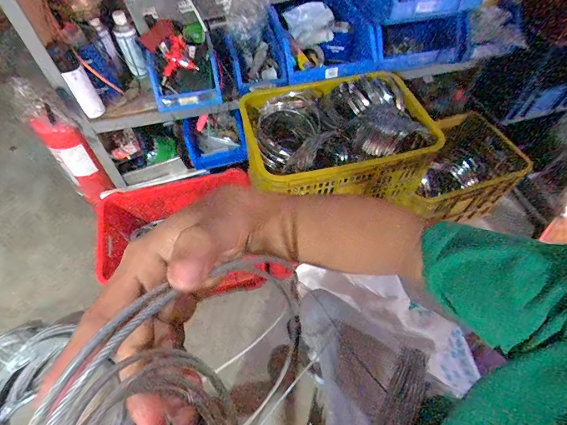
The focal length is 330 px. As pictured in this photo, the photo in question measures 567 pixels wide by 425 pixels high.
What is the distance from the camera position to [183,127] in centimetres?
118.6

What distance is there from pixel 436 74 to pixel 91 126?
1.253 metres

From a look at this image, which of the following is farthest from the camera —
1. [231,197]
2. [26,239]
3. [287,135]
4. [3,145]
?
[3,145]

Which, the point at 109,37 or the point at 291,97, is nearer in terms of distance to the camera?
the point at 291,97

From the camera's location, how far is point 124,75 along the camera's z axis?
1.122 m

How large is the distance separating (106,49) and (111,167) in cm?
40.0

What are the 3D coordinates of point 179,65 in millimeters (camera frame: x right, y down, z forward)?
(-328, -465, 1039)

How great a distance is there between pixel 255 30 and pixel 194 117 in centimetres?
36.3

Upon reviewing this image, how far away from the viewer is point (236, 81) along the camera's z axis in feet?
3.546

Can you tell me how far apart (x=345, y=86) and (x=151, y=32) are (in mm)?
672

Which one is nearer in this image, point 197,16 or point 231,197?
point 197,16

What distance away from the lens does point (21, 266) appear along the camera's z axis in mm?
1372

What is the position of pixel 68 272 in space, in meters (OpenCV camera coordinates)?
(-0.917, 0.256, 1.399)

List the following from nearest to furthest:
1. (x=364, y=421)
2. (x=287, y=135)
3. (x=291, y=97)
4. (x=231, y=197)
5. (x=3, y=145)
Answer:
(x=364, y=421) < (x=291, y=97) < (x=287, y=135) < (x=231, y=197) < (x=3, y=145)

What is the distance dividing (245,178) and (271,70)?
407 millimetres

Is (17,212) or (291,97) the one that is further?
(17,212)

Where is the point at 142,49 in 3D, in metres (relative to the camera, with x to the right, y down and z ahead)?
(-0.472, -0.548, 1.105)

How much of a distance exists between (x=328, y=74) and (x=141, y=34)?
63.0 cm

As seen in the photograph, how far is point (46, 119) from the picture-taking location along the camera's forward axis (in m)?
1.054

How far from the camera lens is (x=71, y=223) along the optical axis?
1614mm

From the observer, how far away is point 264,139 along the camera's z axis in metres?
0.927

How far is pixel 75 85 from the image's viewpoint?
956mm

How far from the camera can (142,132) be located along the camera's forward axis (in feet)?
4.071
